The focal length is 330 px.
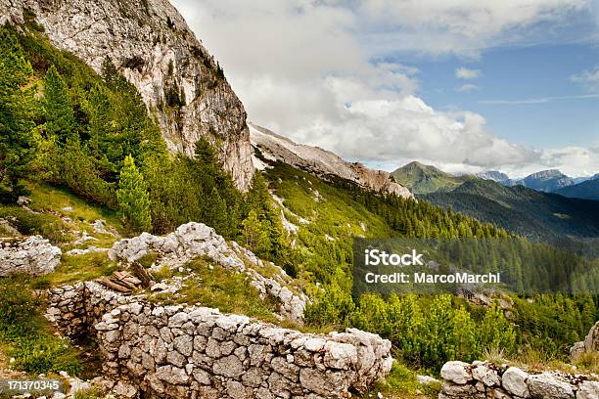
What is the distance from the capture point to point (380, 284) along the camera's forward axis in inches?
2771

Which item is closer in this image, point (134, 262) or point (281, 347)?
point (281, 347)

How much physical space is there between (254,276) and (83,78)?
2538 inches

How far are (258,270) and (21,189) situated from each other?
20629mm

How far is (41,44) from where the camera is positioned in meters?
71.7

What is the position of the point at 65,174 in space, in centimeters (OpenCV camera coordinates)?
(-2389, -254, 3409)

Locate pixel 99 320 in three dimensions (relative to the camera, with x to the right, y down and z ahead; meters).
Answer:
(-7.87, 4.75, 13.15)

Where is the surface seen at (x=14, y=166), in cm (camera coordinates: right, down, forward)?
(-2207, -254, 2588)

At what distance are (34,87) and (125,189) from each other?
1353 centimetres

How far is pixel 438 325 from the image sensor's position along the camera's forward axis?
35594 millimetres

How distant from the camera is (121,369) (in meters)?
12.2

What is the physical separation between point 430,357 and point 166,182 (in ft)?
116

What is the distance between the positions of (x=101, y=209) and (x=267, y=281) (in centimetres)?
2287

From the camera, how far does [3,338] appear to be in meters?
11.9

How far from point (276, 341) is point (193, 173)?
45.4 metres

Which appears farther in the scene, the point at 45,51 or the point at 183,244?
the point at 45,51

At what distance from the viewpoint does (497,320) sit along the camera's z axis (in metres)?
44.8

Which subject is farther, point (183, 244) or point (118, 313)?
point (183, 244)

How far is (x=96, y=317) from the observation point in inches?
525

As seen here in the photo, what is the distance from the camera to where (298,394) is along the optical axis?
9977mm

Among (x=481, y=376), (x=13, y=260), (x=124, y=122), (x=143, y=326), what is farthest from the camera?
(x=124, y=122)

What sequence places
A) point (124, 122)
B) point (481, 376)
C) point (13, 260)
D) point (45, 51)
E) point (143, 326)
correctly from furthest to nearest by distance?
point (45, 51) → point (124, 122) → point (13, 260) → point (143, 326) → point (481, 376)

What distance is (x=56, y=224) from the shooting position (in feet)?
77.0
